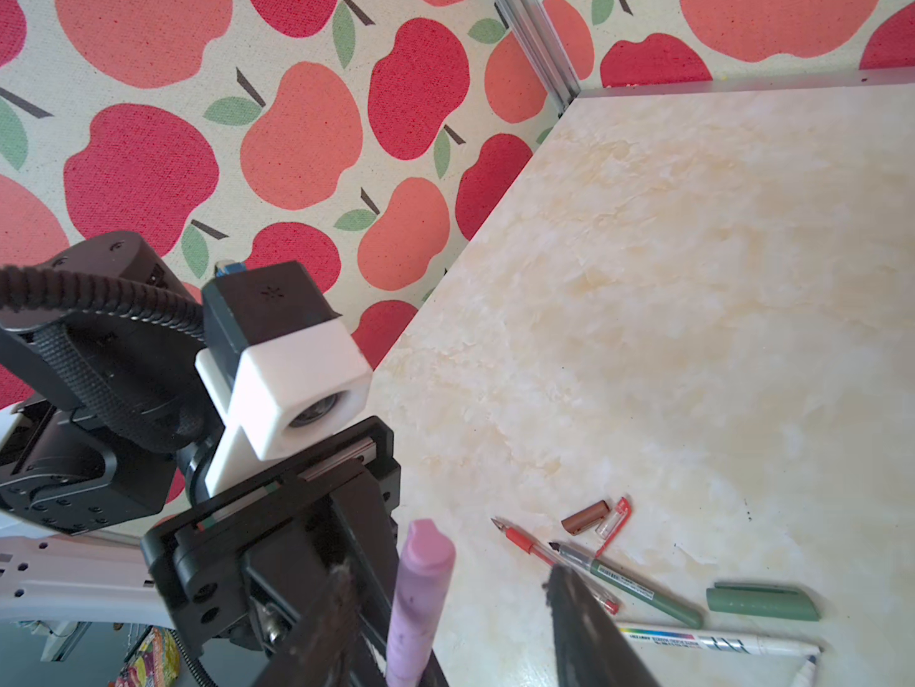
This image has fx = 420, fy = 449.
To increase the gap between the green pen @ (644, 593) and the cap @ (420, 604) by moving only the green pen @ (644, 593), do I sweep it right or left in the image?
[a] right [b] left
a
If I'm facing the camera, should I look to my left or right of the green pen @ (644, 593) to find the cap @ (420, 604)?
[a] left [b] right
b
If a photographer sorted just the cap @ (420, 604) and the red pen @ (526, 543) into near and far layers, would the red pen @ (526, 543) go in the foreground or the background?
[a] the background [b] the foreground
a
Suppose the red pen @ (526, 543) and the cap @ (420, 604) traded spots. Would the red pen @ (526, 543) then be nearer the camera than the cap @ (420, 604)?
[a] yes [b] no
a
